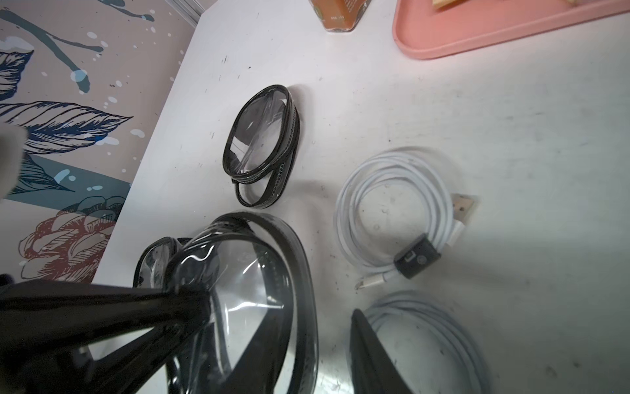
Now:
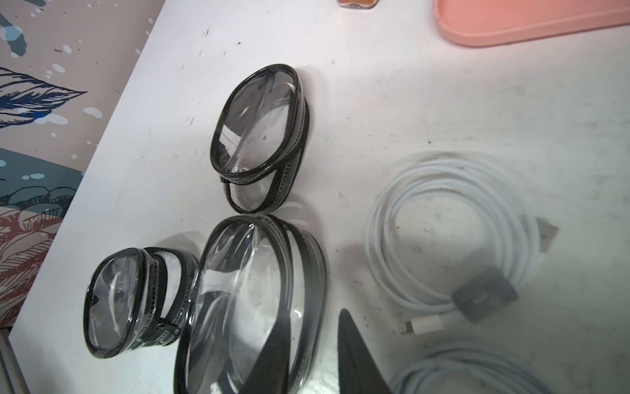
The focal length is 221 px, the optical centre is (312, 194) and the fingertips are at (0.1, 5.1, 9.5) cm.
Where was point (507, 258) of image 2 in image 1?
[432, 226]
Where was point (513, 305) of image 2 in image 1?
[438, 263]
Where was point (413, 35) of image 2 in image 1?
[381, 52]
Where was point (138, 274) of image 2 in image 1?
[171, 256]
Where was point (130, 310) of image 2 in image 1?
[165, 281]
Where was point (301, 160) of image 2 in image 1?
[293, 161]
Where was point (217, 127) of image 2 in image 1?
[228, 139]
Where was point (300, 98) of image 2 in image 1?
[291, 111]
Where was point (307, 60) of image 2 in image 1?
[300, 79]
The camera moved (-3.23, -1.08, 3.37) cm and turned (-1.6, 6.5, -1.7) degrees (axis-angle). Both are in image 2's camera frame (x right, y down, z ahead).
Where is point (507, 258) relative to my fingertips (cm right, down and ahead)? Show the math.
In image 1: (432, 226)
Lens distortion: small
Without the rotation = (432, 226) rotated by (1.6, -6.5, 1.7) degrees = (400, 221)
Disparity in x = 400 - 507 = -107 px
Pixels from centre = 400 - 312 = 88 px
Depth = (focal length × move right - pixels from centre × move ahead) / disparity = (221 × (-3.23) - 88 × 3.37) / (-107) = (-713.83 - 296.56) / (-107) = -1010.39 / (-107) = 9.4 cm
Right of the camera ≈ 8.4 cm
Down from the camera ≈ 2.5 cm
From the fingertips = (right, down, depth) - fingertips = (8.4, 2.5, 9.4) - (0.1, 5.1, 9.5) = (8.3, -2.6, -0.1) cm
Between the fingers? no
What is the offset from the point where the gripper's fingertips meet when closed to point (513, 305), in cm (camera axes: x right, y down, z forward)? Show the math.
In image 1: (438, 263)
Lens distortion: small
Without the rotation = (438, 263) rotated by (1.6, -6.5, 1.7) degrees = (404, 256)
Disparity in x = 404 - 513 = -109 px
Pixels from centre = 404 - 312 = 92 px
Depth = (focal length × move right - pixels from centre × move ahead) / disparity = (221 × (-3.23) - 92 × 3.37) / (-109) = (-713.83 - 310.04) / (-109) = -1023.87 / (-109) = 9.4 cm
Right of the camera ≈ 8.5 cm
Down from the camera ≈ 4.4 cm
From the fingertips = (right, down, depth) - fingertips = (8.5, 4.4, 9.4) - (0.1, 5.1, 9.5) = (8.4, -0.7, -0.1) cm
Between the fingers? no
